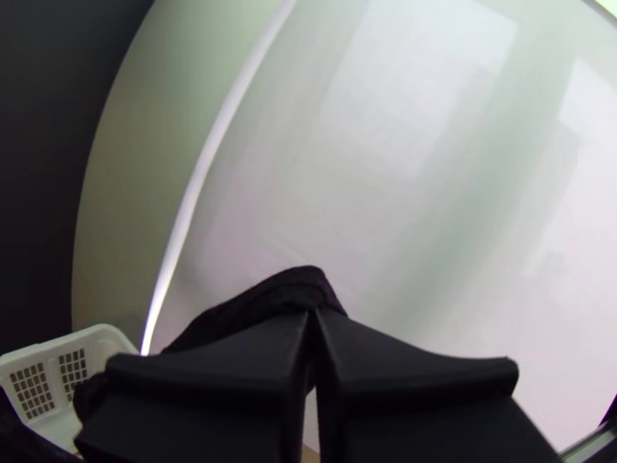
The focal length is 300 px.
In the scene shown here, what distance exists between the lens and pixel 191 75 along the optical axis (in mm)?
614

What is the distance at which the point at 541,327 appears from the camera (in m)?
0.406

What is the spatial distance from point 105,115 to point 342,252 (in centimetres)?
88.2

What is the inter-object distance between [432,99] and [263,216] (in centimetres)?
39.4

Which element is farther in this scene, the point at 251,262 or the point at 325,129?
the point at 251,262

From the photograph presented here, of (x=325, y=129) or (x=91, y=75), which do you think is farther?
(x=91, y=75)

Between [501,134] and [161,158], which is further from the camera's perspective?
[161,158]

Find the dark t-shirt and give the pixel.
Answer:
(274, 297)

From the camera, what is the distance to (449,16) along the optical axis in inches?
15.96

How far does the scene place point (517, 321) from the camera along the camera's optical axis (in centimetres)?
42.7

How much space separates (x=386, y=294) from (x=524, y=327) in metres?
0.285

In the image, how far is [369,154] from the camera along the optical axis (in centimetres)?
50.3

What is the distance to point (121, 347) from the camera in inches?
22.43

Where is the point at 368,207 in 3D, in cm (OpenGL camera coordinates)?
(10.5, 4.2, -51.5)

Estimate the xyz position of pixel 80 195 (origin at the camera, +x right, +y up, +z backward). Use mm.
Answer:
(-843, 136, -848)

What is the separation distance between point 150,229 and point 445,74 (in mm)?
769

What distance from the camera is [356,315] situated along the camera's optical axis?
0.542 m

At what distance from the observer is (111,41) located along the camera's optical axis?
0.630m
